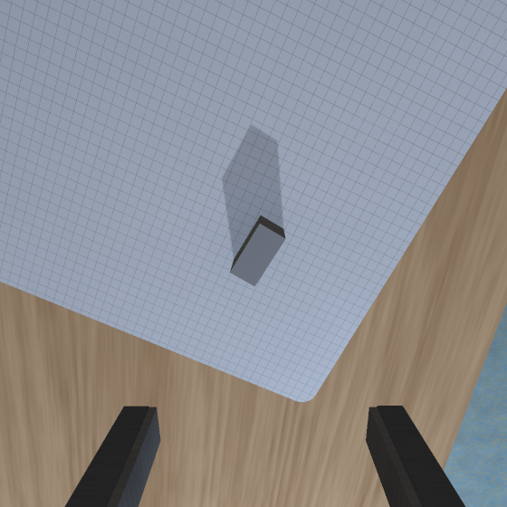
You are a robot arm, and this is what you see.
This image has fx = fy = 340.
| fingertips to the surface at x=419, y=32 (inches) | right: 4.1, up: 6.3, forward: 6.7 |
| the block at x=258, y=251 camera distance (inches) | 9.5 |
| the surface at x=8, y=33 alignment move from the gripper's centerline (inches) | left: 6.9, up: 6.4 |
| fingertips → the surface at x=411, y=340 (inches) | 9.0 |
